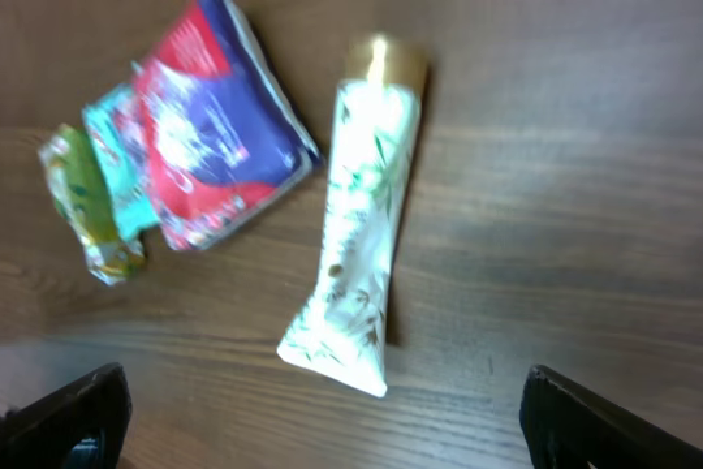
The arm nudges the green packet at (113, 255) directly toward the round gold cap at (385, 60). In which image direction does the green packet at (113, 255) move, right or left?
right
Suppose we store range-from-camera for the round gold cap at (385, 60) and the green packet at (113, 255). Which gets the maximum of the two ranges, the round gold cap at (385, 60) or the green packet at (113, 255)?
the green packet
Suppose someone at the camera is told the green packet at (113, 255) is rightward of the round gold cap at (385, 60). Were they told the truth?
no
